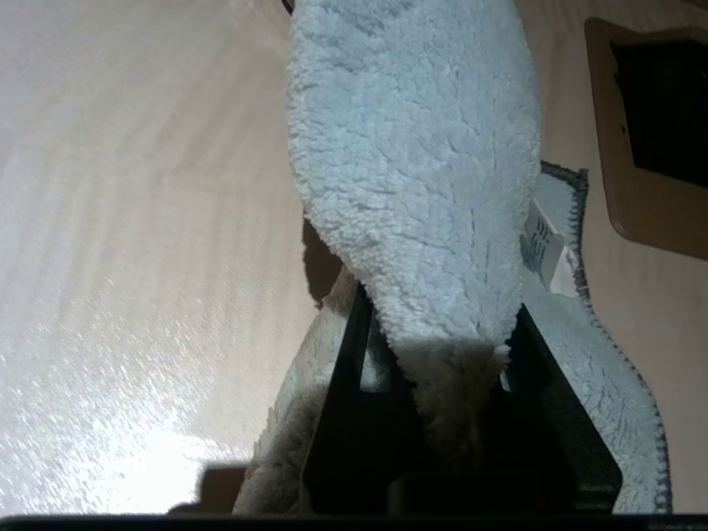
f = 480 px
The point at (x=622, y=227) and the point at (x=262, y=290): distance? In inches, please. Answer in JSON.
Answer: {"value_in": 5.6}
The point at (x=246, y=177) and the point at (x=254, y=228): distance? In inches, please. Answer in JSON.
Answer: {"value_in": 0.7}
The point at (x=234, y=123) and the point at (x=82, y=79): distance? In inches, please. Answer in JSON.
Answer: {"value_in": 1.9}
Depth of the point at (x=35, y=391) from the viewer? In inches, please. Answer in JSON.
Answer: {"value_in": 4.8}
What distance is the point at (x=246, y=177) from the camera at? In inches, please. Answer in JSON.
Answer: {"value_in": 6.3}
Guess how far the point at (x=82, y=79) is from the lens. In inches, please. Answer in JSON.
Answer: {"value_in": 6.4}
